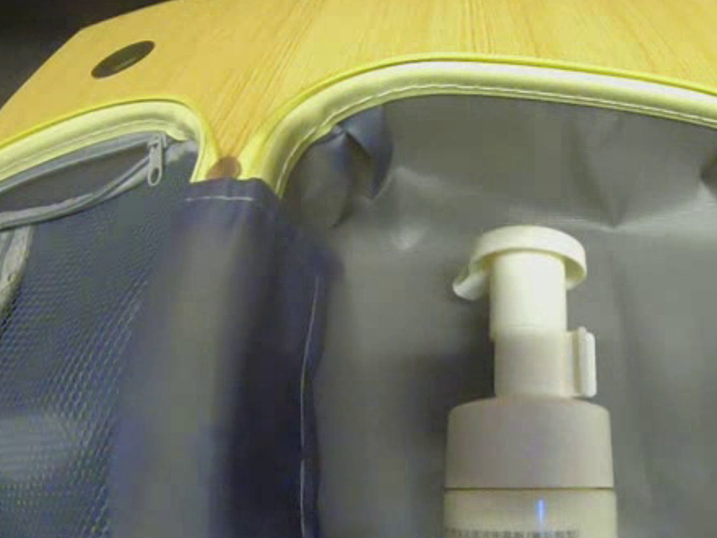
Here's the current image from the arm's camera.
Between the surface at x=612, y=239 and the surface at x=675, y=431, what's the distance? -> roughly 9.4 cm
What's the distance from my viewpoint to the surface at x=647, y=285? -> roughly 18.4 cm
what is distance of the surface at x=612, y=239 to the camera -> roughly 19.8 cm
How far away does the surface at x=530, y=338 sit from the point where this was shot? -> roughly 12.7 cm
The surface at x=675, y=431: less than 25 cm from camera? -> yes
